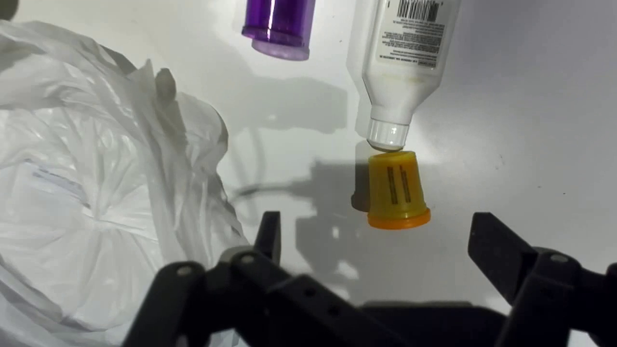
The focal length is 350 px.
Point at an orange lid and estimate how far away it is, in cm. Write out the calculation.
Pixel: (397, 188)
Edge pixels: (393, 152), (400, 228)
Apparent size = √((400 - 393)² + (228 - 152)²) = 76 px
Actual size ≈ 6.1 cm
Depth = focal length · actual size / apparent size = 350 · 6.1 / 76 = 28.1 cm
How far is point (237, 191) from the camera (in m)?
0.323
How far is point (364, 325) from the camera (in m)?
0.078
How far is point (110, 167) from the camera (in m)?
0.308
